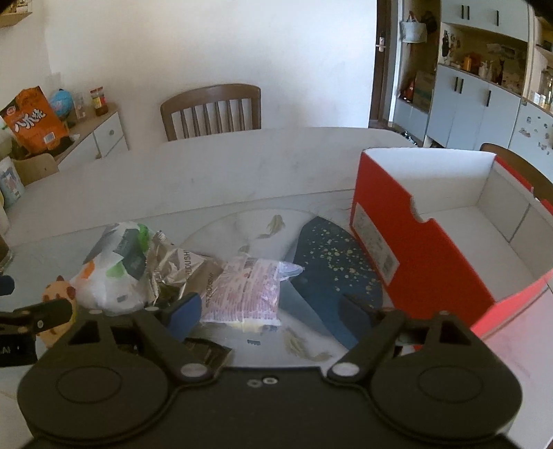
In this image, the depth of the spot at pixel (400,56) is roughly 210 cm.
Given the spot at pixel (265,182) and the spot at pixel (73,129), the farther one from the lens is the spot at pixel (73,129).
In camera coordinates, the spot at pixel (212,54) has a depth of 91 cm.
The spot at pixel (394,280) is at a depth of 23 cm.
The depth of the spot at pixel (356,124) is 126 cm.
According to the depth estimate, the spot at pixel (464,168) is 29 cm from the camera.
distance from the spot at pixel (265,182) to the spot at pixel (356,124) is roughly 110 cm
